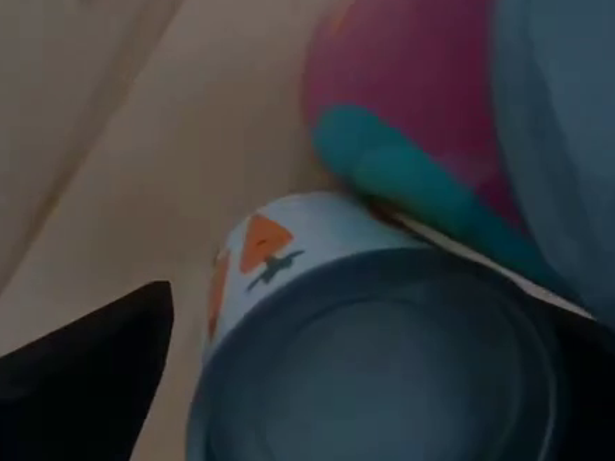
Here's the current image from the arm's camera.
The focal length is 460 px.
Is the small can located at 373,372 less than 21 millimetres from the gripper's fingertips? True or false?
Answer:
False
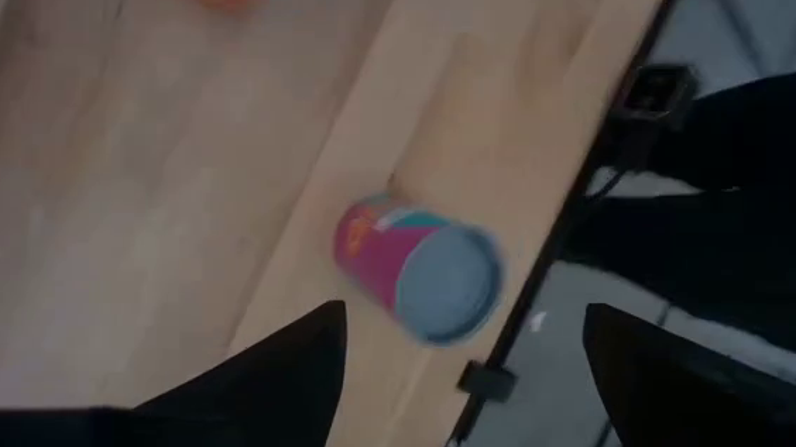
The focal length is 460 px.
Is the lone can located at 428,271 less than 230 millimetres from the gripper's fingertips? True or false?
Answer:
True
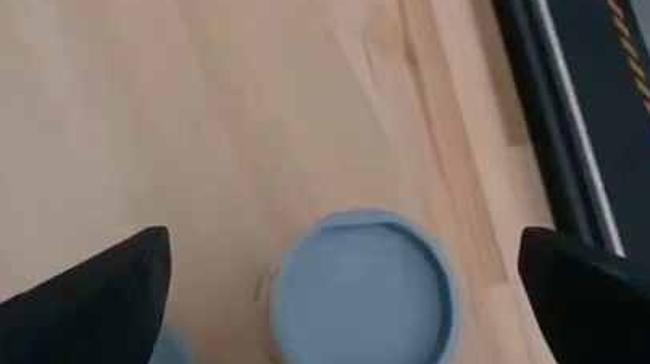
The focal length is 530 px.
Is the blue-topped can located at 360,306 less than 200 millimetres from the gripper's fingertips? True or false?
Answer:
True
